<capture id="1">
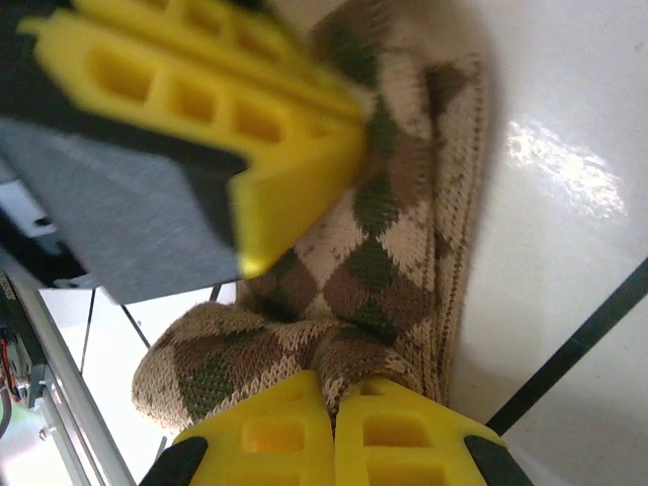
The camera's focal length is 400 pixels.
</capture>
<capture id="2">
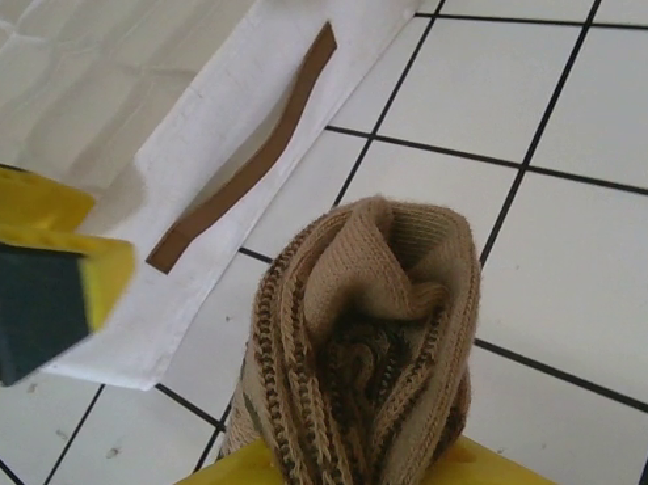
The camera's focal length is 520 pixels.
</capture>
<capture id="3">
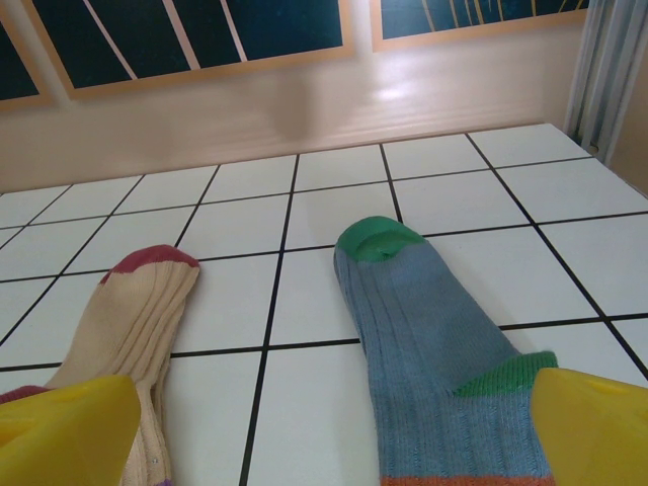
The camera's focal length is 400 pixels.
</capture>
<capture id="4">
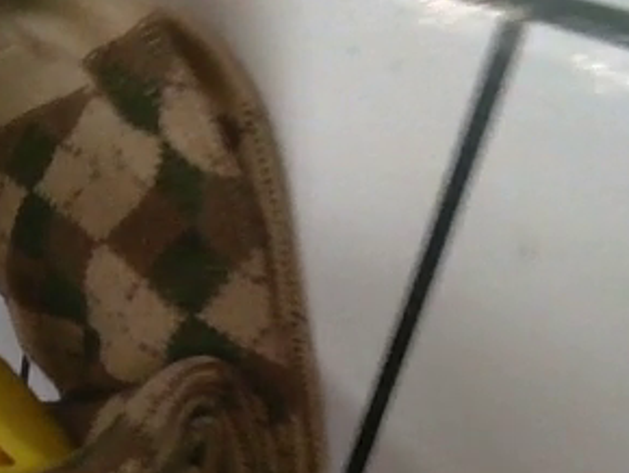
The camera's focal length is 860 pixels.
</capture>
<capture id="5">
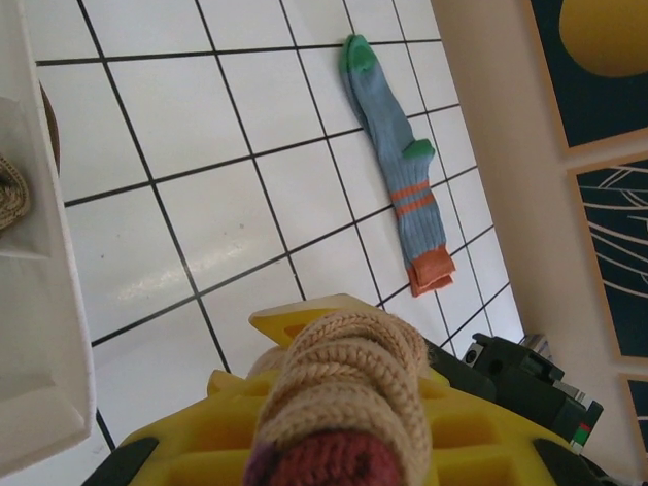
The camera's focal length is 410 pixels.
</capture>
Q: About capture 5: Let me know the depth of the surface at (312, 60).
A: About 452 mm.
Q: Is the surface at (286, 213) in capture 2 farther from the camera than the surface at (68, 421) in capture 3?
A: Yes.
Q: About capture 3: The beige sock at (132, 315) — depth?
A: About 271 mm.
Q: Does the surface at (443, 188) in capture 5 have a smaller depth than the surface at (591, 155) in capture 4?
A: No.
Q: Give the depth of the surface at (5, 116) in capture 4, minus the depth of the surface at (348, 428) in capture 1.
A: 104 mm.
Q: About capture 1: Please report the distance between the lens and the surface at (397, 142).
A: About 91 mm.
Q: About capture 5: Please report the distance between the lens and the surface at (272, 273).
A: About 392 mm.
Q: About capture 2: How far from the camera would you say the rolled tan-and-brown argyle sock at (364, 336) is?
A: About 85 mm.
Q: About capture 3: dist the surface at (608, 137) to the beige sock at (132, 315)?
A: About 501 mm.
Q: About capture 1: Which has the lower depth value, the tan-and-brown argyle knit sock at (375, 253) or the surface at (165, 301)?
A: The tan-and-brown argyle knit sock at (375, 253).
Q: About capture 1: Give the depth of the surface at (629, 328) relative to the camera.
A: About 73 mm.
